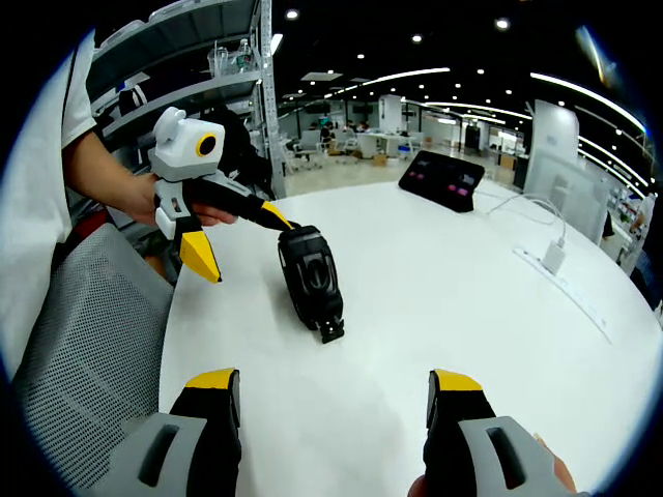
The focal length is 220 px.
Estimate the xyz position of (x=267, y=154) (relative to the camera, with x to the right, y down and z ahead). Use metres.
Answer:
(-0.335, -0.545, 0.983)

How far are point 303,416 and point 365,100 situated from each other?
6387mm

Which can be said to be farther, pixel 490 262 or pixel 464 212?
pixel 464 212

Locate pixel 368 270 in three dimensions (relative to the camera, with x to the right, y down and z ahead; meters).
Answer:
(0.047, 0.012, 0.298)

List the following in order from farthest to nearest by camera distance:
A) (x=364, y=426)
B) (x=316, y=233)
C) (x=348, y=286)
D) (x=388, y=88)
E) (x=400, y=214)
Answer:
(x=388, y=88) → (x=400, y=214) → (x=348, y=286) → (x=316, y=233) → (x=364, y=426)

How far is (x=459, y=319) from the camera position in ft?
0.702

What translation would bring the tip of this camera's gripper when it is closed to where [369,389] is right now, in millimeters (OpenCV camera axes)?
(26, 48, 38)

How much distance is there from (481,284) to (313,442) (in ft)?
0.909

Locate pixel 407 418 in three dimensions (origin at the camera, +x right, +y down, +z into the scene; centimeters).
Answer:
(5.9, 12.6, 13.7)

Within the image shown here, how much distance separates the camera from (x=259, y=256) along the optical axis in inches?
13.70

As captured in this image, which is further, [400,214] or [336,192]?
[336,192]

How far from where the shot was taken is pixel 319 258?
201 mm

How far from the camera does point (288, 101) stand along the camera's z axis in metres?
4.447

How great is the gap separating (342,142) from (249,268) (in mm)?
5080

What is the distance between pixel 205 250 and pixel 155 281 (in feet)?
0.722

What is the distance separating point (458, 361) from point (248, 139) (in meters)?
1.179

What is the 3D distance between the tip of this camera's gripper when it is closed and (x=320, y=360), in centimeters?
7.5

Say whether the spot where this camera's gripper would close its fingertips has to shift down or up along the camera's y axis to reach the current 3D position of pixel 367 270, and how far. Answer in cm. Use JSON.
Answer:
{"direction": "up", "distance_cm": 5.0}

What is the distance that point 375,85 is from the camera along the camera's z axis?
4.294 m

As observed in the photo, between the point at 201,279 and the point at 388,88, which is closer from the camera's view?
the point at 201,279

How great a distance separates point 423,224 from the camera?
15.96 inches

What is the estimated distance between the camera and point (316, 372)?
0.182m

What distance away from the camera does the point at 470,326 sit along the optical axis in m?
0.203

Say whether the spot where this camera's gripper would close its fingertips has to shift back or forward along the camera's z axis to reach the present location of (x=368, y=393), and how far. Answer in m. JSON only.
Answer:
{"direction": "forward", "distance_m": 0.035}

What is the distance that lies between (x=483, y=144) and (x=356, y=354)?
607.5cm

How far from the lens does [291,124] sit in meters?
4.730

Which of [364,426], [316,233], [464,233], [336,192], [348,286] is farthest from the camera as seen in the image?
[336,192]
